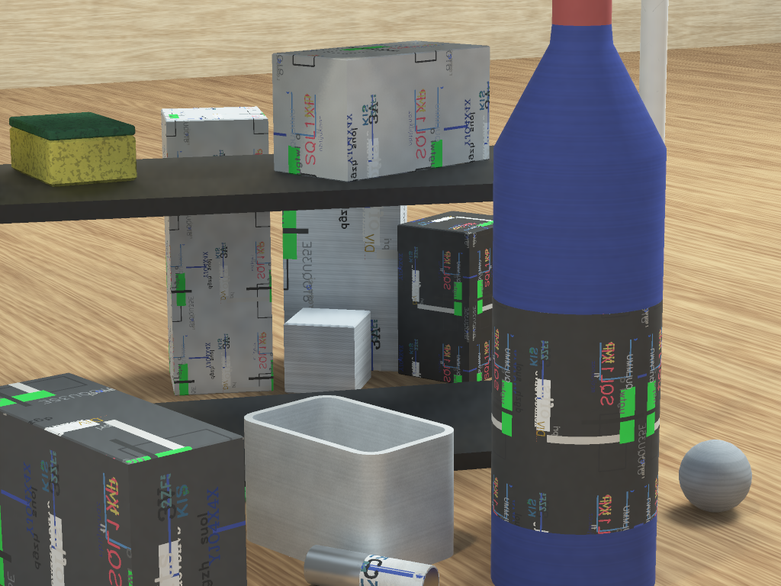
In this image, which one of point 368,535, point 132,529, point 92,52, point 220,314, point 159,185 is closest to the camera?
point 132,529

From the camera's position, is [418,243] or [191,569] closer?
[191,569]

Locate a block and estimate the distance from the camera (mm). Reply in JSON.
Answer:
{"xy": [327, 350], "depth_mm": 1344}

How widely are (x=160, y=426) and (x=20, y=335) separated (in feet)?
2.129

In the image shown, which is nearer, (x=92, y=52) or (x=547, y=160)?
(x=547, y=160)

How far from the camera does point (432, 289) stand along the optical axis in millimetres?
1377

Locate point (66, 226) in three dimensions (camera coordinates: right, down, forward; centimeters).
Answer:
(-35.9, -7.4, 204.6)

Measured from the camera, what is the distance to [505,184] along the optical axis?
3.037 ft

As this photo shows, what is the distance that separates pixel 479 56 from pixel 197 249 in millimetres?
261

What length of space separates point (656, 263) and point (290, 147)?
32.7 centimetres

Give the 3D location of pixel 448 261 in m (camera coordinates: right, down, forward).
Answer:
(0.043, -0.023, 1.365)

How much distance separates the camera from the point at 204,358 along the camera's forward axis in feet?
4.430

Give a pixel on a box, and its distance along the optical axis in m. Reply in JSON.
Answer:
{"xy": [380, 109], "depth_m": 1.159}

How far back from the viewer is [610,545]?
0.944 metres

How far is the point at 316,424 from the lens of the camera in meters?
1.081

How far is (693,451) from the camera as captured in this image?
108.6 centimetres

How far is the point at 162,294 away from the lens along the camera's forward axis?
66.81 inches

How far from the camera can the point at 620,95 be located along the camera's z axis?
91.3 cm

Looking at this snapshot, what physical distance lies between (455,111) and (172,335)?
28.4 centimetres
